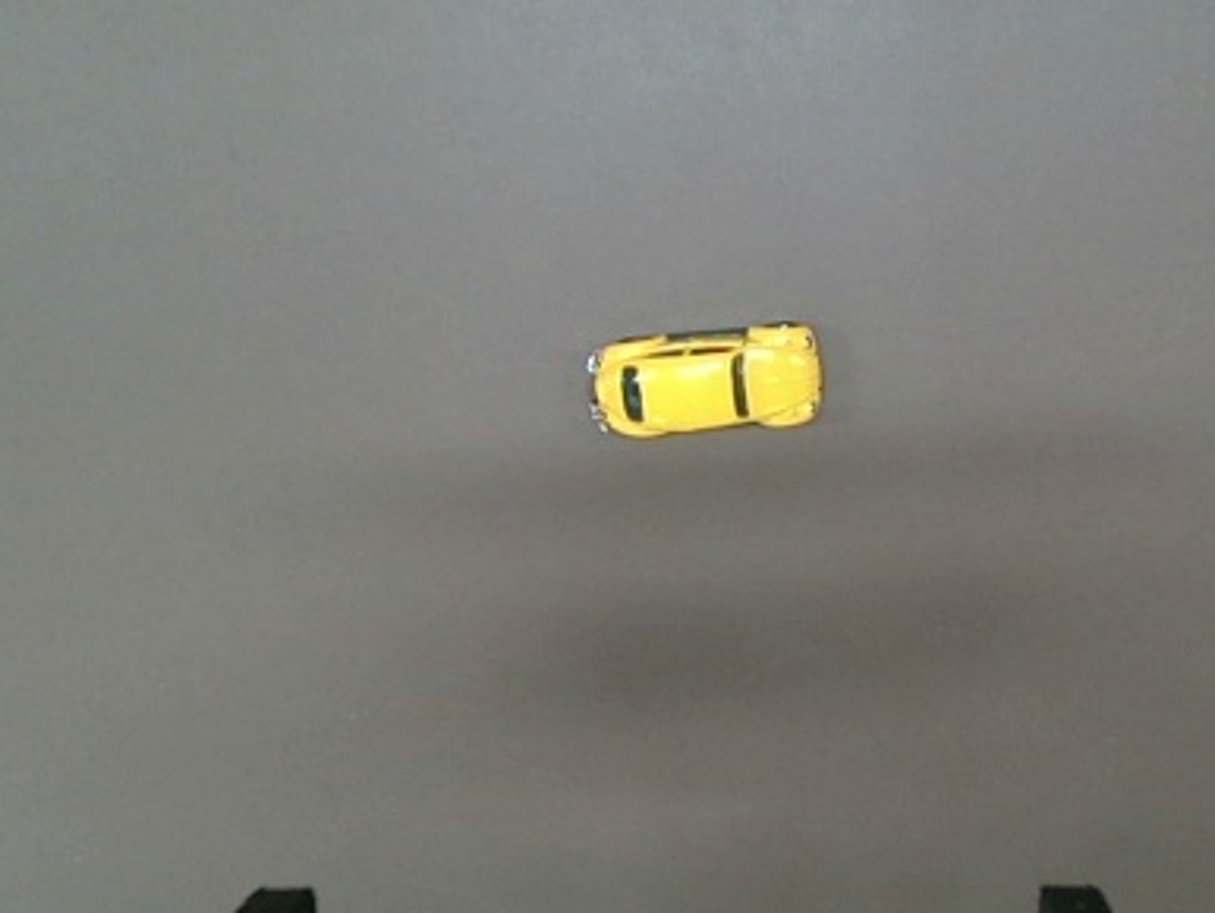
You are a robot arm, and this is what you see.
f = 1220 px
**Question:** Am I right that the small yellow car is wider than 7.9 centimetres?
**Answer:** no

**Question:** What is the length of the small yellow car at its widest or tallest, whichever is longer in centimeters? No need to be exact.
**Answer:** 11 centimetres

